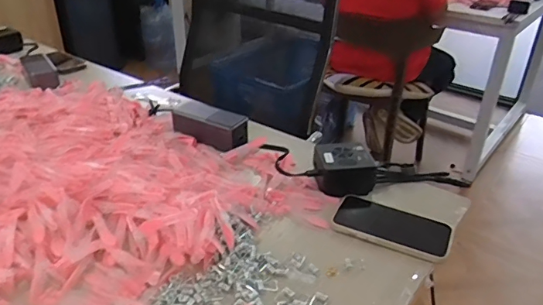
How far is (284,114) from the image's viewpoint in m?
1.82

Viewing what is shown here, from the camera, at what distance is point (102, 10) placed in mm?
2585

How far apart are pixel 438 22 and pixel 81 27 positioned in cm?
189.2

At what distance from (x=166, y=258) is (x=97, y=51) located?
2384 mm

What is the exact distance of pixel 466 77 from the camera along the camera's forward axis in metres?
2.21

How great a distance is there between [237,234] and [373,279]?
16.8 centimetres

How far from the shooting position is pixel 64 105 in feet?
2.70

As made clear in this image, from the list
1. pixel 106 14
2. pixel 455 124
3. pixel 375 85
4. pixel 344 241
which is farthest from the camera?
pixel 106 14

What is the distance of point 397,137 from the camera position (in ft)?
6.30

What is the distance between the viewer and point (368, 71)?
1612mm

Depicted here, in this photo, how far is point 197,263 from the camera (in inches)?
20.21

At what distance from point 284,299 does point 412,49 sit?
1316 mm

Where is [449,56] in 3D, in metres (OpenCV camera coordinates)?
(0.737, -0.396, 1.904)

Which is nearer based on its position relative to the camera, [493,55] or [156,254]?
[156,254]

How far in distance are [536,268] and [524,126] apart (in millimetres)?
978

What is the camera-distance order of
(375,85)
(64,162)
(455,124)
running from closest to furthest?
(64,162), (375,85), (455,124)

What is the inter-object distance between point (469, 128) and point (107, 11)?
208.3cm

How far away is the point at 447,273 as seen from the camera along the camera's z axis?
4.847 feet

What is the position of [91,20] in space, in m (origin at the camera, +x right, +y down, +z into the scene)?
(-1.008, -0.739, 2.572)

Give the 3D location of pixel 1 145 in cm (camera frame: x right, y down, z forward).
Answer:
(-40.5, -1.0, 68.7)

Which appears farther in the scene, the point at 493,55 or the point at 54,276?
the point at 493,55

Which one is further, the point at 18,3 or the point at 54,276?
the point at 18,3

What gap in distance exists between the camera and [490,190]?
1.92 m
